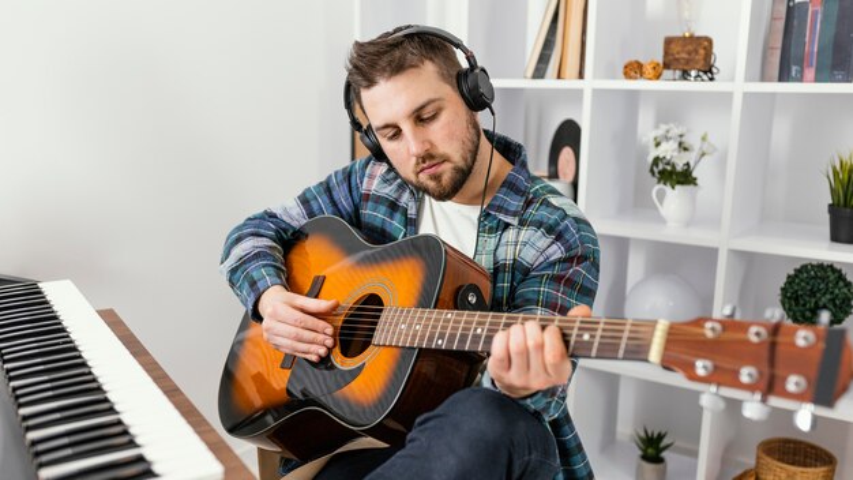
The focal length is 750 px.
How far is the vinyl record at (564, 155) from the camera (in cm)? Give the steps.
Edge pixels: (577, 122), (572, 198)
Physical size ≈ 21.2 cm
Size in the image = sqrt((577 - 572)^2 + (198 - 122)^2) = 76 px
Depth = focal length * physical size / size in the image = 750 * 21.2 / 76 = 209.2 cm
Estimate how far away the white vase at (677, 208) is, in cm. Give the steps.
Edge pixels: (650, 195), (697, 195)
Physical size ≈ 11.8 cm
Size in the image = 697 - 650 = 47 px
Depth = focal length * physical size / size in the image = 750 * 11.8 / 47 = 188.3 cm
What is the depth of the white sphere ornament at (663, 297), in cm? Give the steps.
Edge pixels: (625, 300), (703, 304)
Physical size ≈ 19.9 cm
Size in the image = sqrt((703 - 625)^2 + (304 - 300)^2) = 78 px
Depth = focal length * physical size / size in the image = 750 * 19.9 / 78 = 191.3 cm
